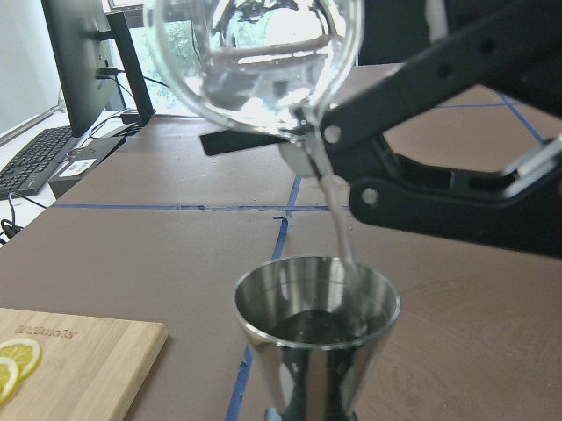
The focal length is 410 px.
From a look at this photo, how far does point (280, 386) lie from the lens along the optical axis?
0.181m

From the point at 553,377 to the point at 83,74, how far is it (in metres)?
0.938

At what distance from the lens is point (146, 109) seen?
1.071 m

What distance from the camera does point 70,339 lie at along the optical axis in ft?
1.282

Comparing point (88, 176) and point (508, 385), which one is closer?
point (508, 385)

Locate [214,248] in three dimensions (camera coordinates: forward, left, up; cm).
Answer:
(52.4, 8.6, -4.6)

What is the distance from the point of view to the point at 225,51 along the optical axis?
163mm

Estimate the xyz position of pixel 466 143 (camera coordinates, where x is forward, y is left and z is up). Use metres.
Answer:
(0.705, -0.320, 0.120)

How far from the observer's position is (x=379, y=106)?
131 mm

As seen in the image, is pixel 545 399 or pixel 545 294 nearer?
pixel 545 399

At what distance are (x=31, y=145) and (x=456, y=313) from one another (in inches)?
47.90

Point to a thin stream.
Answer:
(338,231)

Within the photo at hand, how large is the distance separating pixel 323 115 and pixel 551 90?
0.227ft

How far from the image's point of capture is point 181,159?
2.538ft

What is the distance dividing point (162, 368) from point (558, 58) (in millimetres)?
373

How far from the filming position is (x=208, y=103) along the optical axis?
0.518 feet

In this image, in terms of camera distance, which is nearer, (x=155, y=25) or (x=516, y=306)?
(x=155, y=25)

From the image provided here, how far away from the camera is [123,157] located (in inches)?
31.91
